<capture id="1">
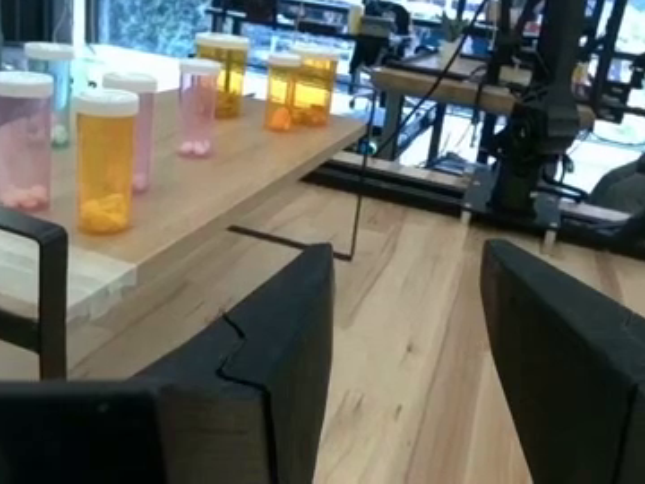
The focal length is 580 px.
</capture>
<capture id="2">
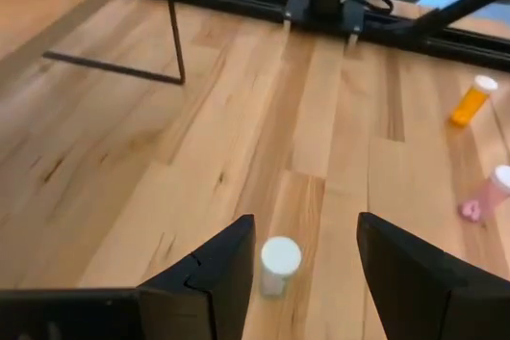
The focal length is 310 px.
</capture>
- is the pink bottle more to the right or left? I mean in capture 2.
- right
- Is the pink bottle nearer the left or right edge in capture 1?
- left
